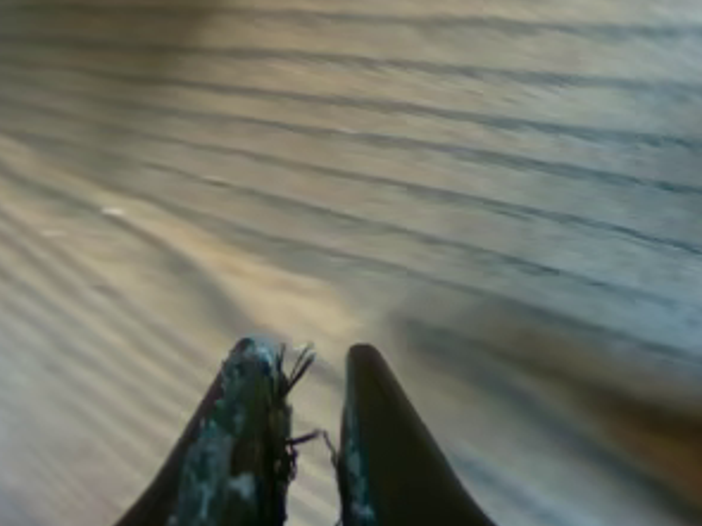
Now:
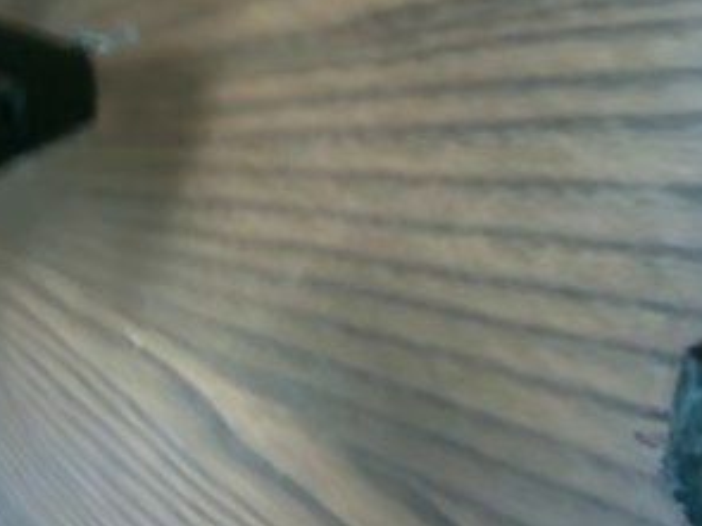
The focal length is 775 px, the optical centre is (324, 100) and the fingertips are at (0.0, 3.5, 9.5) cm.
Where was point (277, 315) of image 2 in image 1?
[314, 176]
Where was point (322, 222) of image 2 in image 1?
[391, 74]
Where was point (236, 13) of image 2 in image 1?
out of view
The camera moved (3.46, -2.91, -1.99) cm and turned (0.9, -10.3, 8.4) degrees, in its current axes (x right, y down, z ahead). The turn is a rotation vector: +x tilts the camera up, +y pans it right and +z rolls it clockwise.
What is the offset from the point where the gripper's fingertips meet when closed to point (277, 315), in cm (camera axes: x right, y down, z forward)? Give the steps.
Match in image 1: (314, 176)
Lens distortion: small
With the camera's turn undone = (314, 176) rotated by (-0.9, 10.3, -8.4) degrees = (467, 180)
Disparity in x = 467 - 277 = 190 px
Pixels from centre = 467 - 324 = 143 px
Depth = (focal length * move right - pixels from centre * move ahead) / disparity = (775 * 3.46 - 143 * (-1.99)) / 190 = (2681.5 - (-284.57)) / 190 = 2966.07 / 190 = 15.6 cm
Right of the camera = (x - centre x) * depth / focal length = (277 - 324) * 15.6 / 775 = -0.9 cm
Down from the camera = (y - centre y) * depth / focal length = (315 - 100) * 15.6 / 775 = 4.3 cm
Offset = (right, down, depth) - fingertips = (-0.9, 4.3, 15.6) - (0.0, 3.5, 9.5) = (-0.9, 0.8, 6.1) cm
Would closing now pinch that exact spot? no
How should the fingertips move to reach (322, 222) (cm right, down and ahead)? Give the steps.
Match in image 1: (391, 74)
Lens distortion: small
With the camera's turn undone = (391, 74) rotated by (-0.9, 10.3, -8.4) degrees = (531, 65)
Disparity in x = 531 - 322 = 209 px
Pixels from centre = 531 - 324 = 207 px
Depth = (focal length * move right - pixels from centre * move ahead) / disparity = (775 * 3.46 - 207 * (-1.99)) / 209 = (2681.5 - (-411.93)) / 209 = 3093.43 / 209 = 14.8 cm
Right of the camera = (x - centre x) * depth / focal length = (322 - 324) * 14.8 / 775 = 0.0 cm
Down from the camera = (y - centre y) * depth / focal length = (222 - 100) * 14.8 / 775 = 2.3 cm
Offset = (right, down, depth) - fingertips = (0.0, 2.3, 14.8) - (0.0, 3.5, 9.5) = (0.0, -1.2, 5.3) cm
Would closing now pinch that exact spot? no
